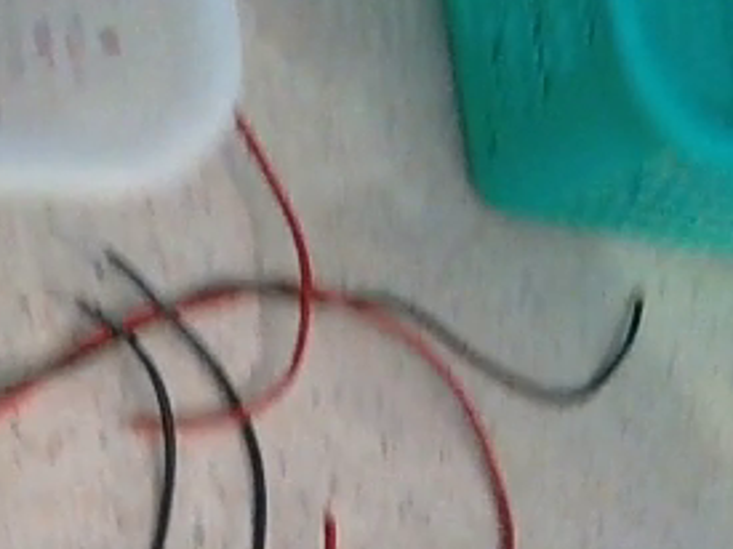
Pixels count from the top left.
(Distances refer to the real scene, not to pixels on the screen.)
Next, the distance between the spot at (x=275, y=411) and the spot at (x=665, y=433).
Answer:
Approximately 0.169 m.
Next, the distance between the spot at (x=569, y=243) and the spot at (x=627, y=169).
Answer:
Approximately 0.081 m.
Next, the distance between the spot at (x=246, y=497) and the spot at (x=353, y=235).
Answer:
Approximately 0.105 m.
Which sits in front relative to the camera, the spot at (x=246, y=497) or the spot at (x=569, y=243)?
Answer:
The spot at (x=246, y=497).
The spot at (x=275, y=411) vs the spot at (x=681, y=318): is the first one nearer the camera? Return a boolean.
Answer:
True
